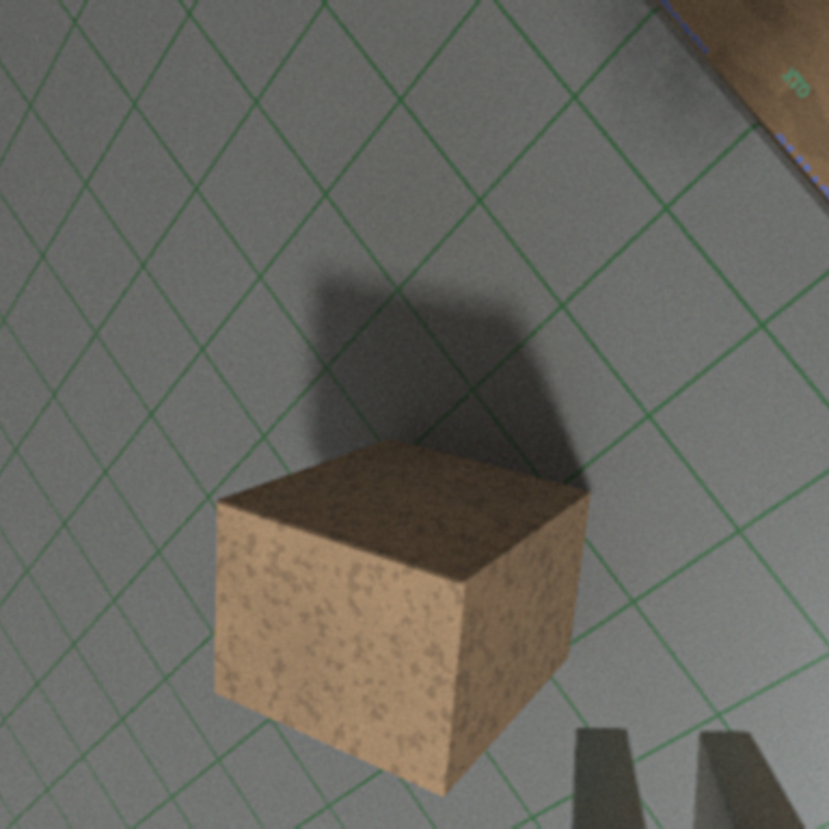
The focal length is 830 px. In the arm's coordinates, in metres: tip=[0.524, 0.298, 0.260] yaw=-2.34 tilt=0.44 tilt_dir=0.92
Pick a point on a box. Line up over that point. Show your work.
Box: pixel (398, 603)
Where the gripper would land: (813, 493)
Gap right in the image ≈ -0.094 m
Gap up in the image ≈ -0.022 m
Image right, in the arm's axes = (cos(yaw), sin(yaw)) = (cos(-2.34), sin(-2.34)) = (-0.696, -0.718)
Image up, in the arm's axes = (-sin(yaw), cos(yaw)) = (0.718, -0.696)
Move = gap right × image right + gap up × image up = -0.094 × (-0.696, -0.718) + (-0.022) × (0.718, -0.696) = (0.050, 0.083) m
New position = tip + move = (0.524, 0.298) + (0.050, 0.083) = (0.574, 0.381) m
Distance to move = √(0.050² + 0.083²) = 0.097 m
Lined up before moving (within 0.02 m)? 0.097 ≥ 0.02, so no
